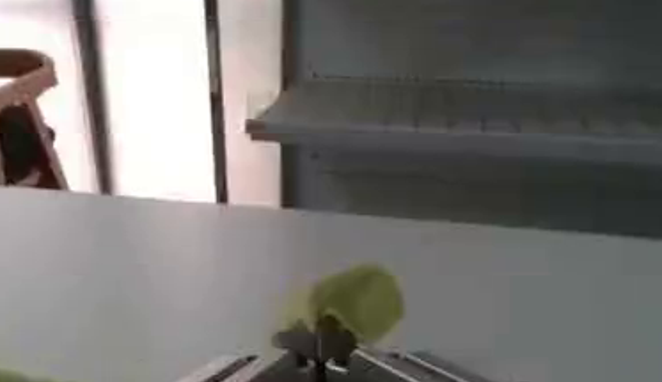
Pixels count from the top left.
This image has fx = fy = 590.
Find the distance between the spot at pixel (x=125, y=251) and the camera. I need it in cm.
Depth: 44.2 centimeters.

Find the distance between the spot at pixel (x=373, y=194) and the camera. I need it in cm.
Depth: 145.3 centimeters.

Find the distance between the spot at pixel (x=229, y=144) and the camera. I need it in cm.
Depth: 172.4 centimeters.

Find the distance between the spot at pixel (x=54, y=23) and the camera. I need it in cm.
Depth: 179.5 centimeters.

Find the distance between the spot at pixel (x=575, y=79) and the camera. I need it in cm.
Depth: 131.0 centimeters.

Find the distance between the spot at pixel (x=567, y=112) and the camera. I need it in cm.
Depth: 111.3 centimeters.

